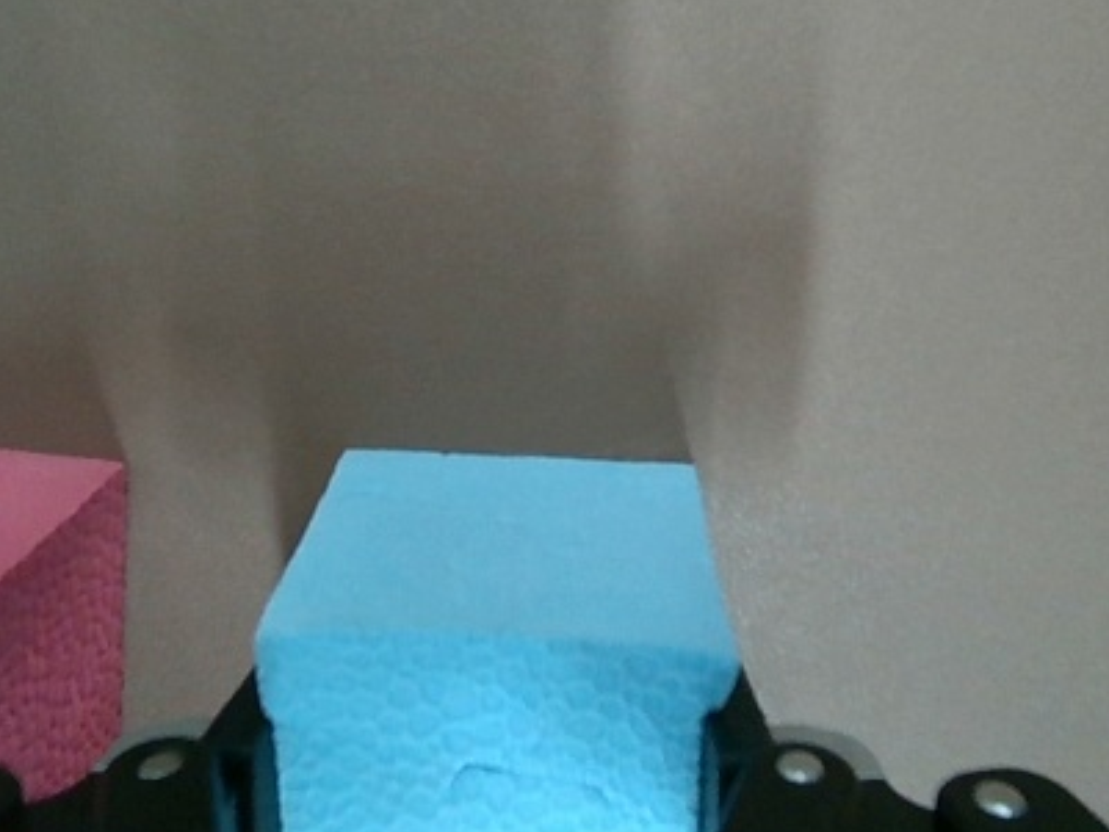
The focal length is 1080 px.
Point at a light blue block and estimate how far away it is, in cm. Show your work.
Location: (499, 650)
Opposite edges: (266, 703), (720, 703)
Size in pixels = 720 - 266 = 454 px
True size ~ 5.2 cm
Depth = focal length * true size / size in pixels = 1080 * 5.2 / 454 = 12.4 cm
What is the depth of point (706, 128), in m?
0.170
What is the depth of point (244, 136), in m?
0.169
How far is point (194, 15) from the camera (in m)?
0.165
